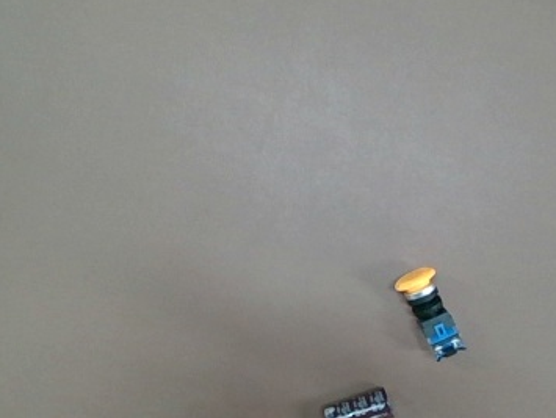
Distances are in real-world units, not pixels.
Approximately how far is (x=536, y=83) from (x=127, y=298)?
1.414 feet

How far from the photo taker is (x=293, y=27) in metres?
0.574

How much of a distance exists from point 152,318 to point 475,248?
31.4cm

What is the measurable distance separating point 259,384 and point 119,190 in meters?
0.229

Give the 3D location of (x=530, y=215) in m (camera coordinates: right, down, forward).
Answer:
(0.234, 0.006, 0.553)

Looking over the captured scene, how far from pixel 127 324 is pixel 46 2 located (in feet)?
1.025

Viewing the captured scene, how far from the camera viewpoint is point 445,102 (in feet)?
1.840

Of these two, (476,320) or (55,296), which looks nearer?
(476,320)

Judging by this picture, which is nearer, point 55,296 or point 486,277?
point 486,277

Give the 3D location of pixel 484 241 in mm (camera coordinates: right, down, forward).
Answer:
(193, 31, 557)

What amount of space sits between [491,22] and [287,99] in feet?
0.645

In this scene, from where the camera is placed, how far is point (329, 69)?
570 mm

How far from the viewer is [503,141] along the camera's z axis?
55.6 centimetres

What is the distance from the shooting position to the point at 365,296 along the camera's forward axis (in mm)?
566

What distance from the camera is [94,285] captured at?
1.933 ft

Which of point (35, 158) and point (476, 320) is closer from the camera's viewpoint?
point (476, 320)

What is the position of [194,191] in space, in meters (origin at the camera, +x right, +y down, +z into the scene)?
(-0.078, -0.015, 0.581)

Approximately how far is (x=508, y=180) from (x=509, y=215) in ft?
0.104

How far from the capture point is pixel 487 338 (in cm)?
55.5

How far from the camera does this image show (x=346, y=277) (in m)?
0.568

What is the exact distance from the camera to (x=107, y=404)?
587mm
